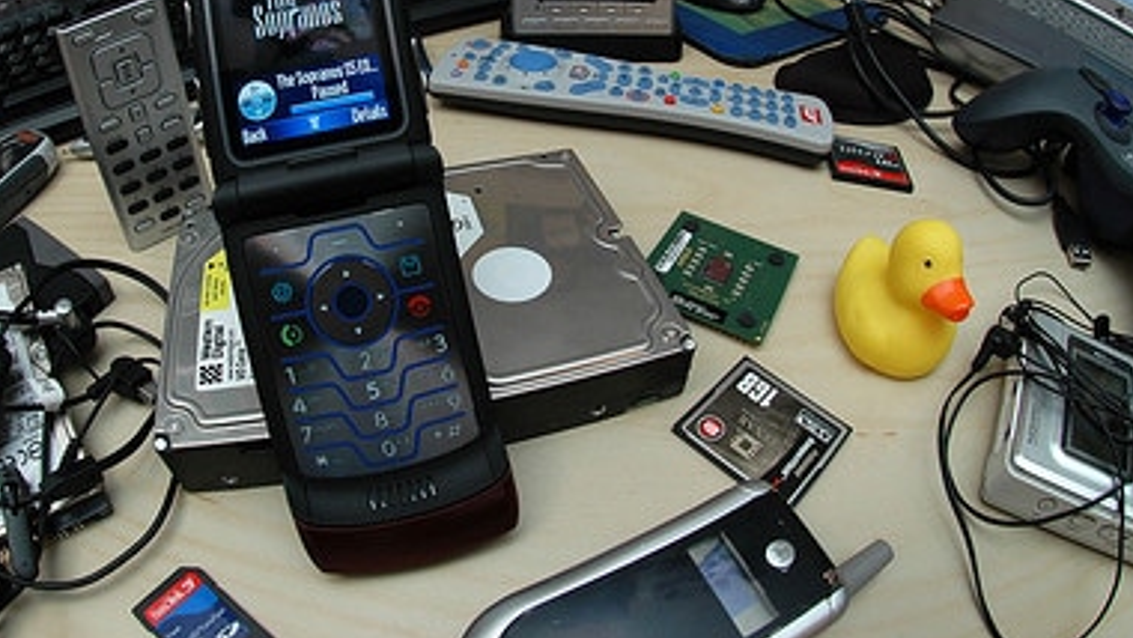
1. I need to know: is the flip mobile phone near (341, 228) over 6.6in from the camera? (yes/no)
Yes
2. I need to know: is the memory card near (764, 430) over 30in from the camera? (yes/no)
No
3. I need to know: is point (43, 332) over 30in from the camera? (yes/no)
No
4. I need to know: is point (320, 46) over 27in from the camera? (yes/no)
No
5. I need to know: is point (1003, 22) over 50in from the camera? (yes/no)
No
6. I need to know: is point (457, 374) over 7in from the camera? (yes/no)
Yes
